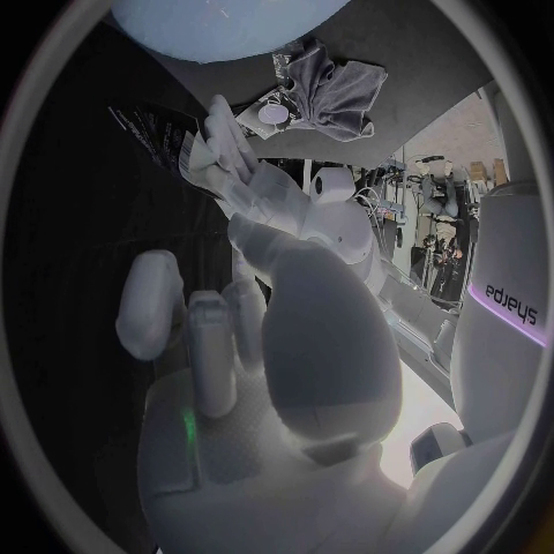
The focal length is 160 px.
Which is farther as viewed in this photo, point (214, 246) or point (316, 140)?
point (214, 246)

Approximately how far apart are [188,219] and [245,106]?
2.037 feet

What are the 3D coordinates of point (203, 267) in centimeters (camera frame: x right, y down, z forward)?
(-46.5, -5.0, 97.9)

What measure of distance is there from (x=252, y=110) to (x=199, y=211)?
674 mm

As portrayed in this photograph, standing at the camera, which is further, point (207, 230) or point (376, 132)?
point (207, 230)

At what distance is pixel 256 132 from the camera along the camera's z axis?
1.339ft

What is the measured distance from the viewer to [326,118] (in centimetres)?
32.2

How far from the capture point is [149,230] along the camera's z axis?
1.684ft

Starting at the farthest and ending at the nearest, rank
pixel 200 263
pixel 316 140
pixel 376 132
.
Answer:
pixel 200 263
pixel 316 140
pixel 376 132

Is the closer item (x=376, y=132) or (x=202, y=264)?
(x=376, y=132)

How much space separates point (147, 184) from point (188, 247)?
1.252 feet

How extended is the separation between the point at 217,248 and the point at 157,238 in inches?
23.56

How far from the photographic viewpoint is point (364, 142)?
1.311 ft

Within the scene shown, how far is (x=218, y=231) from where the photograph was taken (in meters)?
1.145

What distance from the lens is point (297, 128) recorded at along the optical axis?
40.9 centimetres

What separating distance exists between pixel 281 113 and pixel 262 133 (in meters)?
0.103

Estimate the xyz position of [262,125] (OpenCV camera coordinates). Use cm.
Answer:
(-3.1, -36.2, 37.9)

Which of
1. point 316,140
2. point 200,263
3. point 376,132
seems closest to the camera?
point 376,132

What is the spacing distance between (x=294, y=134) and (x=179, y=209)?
61.6 cm

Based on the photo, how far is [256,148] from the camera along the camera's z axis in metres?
0.542

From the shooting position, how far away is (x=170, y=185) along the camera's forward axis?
592mm

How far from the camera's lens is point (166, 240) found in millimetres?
623

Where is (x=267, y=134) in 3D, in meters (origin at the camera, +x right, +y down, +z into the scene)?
(-0.019, -0.369, 0.422)
